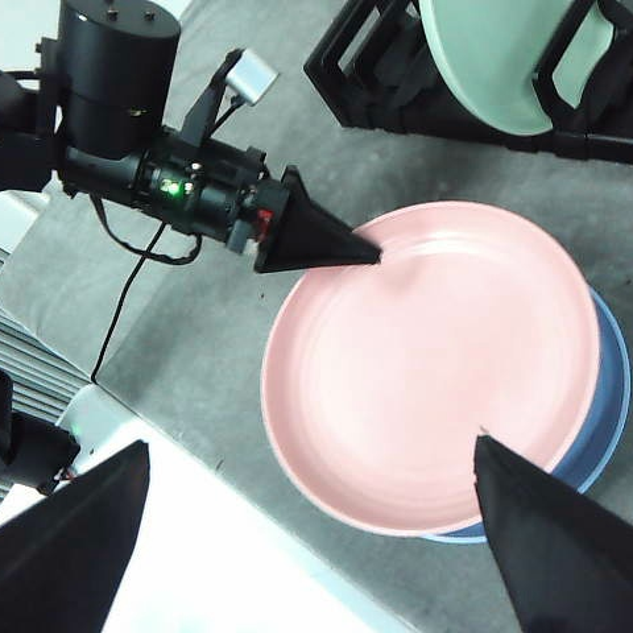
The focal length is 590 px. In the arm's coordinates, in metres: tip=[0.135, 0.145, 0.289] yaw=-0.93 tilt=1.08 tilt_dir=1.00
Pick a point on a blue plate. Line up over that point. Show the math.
Blue plate: at (582, 464)
Where the gripper would land: (594, 622)
Error right in the picture ≈ 0.017 m, ignoring height (the point only appears left of the landing spot because of the viewpoint)
Error up in the picture ≈ 0.072 m
Picture right, in the arm's axes = (cos(yaw), sin(yaw)) = (cos(-0.93), sin(-0.93)) = (0.598, -0.802)
Picture up, in the arm's axes = (-sin(yaw), cos(yaw)) = (0.802, 0.598)
Move = error right × picture right + error up × picture up = 0.017 × (0.598, -0.802) + 0.072 × (0.802, 0.598) = (0.068, 0.029) m
Target = tip + move = (0.135, 0.145) + (0.068, 0.029) = (0.203, 0.174) m
Length of the move = √(0.068² + 0.029²) = 0.074 m
Lined up already (within 0.02 m)? 0.074 ≥ 0.02, so no
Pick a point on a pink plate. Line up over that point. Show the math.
Pink plate: at (438, 346)
Where the gripper would land: (594, 622)
Error right in the picture ≈ -0.037 m
Error up in the picture ≈ 0.141 m
Picture right, in the arm's axes = (cos(yaw), sin(yaw)) = (cos(-0.93), sin(-0.93)) = (0.598, -0.802)
Picture up, in the arm's axes = (-sin(yaw), cos(yaw)) = (0.802, 0.598)
Move = error right × picture right + error up × picture up = -0.037 × (0.598, -0.802) + 0.141 × (0.802, 0.598) = (0.091, 0.114) m
Target = tip + move = (0.135, 0.145) + (0.091, 0.114) = (0.226, 0.259) m
Length of the move = √(0.091² + 0.114²) = 0.146 m
Lined up already (within 0.02 m)? 0.146 ≥ 0.02, so no
